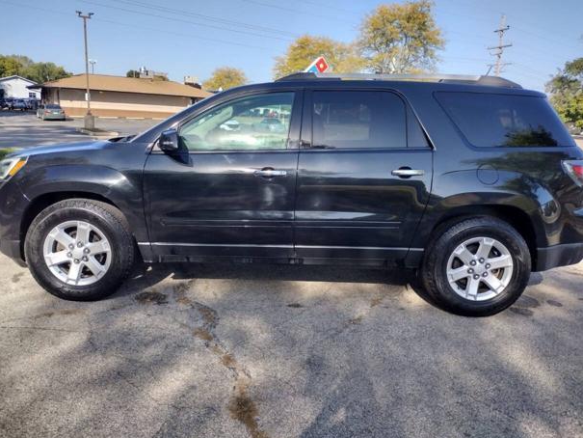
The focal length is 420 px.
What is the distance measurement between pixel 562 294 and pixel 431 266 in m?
1.61

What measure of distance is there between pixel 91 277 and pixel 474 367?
3001 mm

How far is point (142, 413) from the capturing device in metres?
2.24

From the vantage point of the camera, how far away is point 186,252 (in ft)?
11.6

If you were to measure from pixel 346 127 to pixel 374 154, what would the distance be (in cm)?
32

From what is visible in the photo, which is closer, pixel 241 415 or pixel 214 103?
pixel 241 415

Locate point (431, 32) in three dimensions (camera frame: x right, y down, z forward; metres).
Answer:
(15.28, -20.39, 46.19)

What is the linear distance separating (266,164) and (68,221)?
5.48ft

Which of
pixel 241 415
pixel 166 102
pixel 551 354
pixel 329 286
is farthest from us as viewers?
pixel 166 102

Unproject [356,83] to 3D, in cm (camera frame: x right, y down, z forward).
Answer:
(53, -112, 350)

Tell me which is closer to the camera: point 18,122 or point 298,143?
point 298,143

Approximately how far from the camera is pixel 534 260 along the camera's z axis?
3.52m

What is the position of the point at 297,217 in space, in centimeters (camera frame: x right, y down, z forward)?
(5, -1, 341)

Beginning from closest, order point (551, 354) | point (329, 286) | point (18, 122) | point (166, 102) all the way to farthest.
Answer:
point (551, 354) < point (329, 286) < point (18, 122) < point (166, 102)

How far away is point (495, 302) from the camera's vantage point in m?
3.46

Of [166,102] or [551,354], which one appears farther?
[166,102]

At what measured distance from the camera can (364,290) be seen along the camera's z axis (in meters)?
3.97

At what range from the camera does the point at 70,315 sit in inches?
129

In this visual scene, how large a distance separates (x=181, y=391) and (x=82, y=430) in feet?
1.72

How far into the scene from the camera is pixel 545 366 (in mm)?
2839

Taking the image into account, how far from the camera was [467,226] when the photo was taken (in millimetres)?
3408

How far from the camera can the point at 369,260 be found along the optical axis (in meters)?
3.53

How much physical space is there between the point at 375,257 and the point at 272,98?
1562 millimetres
